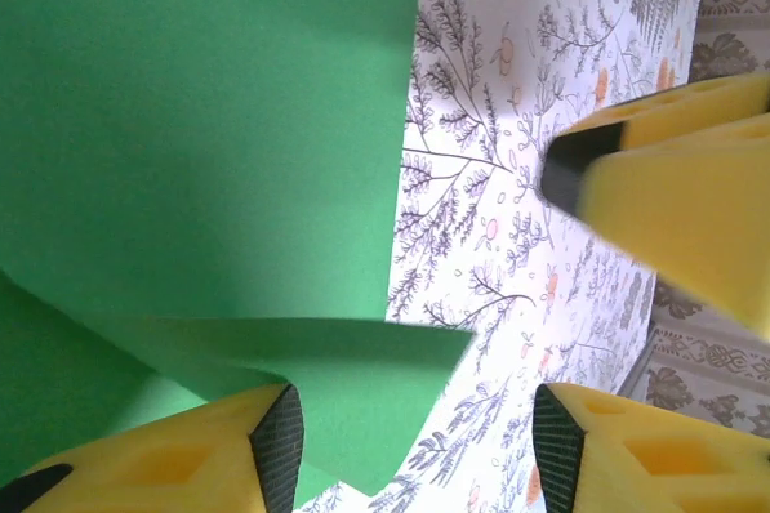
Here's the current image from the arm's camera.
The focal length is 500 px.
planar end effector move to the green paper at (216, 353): 0.039 m to the left / 0.006 m up.
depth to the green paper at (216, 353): 0.098 m.
